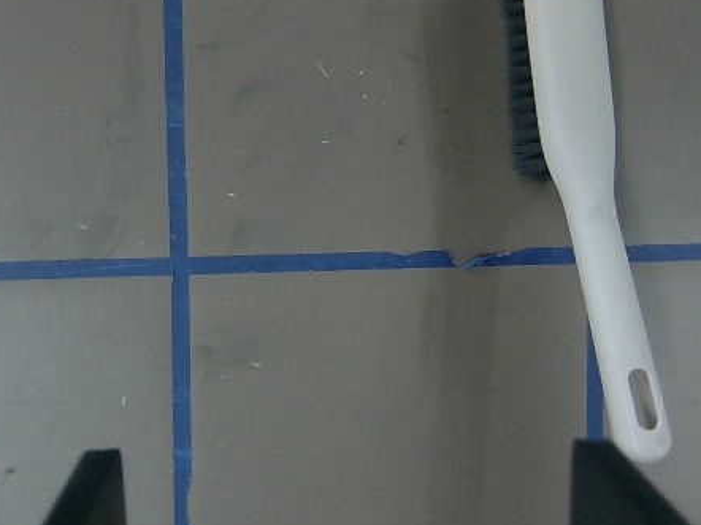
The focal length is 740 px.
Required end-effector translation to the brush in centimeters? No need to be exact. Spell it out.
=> right: twelve centimetres; up: nine centimetres; forward: twenty-one centimetres
